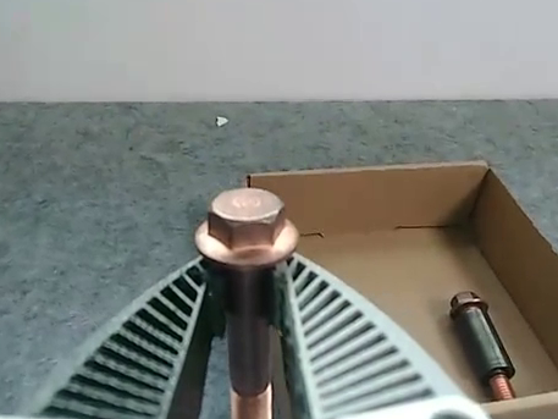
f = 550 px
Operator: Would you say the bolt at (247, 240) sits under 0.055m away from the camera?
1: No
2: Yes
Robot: 1
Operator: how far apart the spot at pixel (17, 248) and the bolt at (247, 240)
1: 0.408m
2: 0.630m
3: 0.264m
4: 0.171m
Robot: 3
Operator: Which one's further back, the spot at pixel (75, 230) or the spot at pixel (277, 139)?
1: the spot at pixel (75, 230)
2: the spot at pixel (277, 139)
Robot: 2
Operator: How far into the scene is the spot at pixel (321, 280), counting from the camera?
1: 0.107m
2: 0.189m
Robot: 1
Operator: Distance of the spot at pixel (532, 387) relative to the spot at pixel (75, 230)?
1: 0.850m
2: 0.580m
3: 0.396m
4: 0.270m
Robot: 4
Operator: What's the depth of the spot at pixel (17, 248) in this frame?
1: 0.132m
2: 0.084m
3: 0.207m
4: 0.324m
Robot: 4
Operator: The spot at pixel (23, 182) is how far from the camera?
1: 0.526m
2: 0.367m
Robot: 2
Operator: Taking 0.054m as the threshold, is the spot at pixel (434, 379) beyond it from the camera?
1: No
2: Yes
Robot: 2
